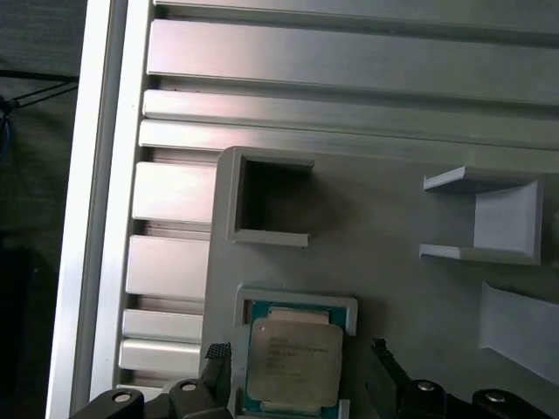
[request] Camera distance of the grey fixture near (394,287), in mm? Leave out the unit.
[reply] 176
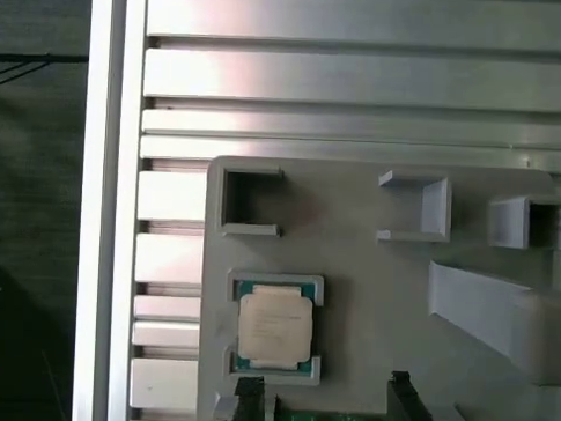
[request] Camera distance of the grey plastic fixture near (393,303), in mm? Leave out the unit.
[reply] 282
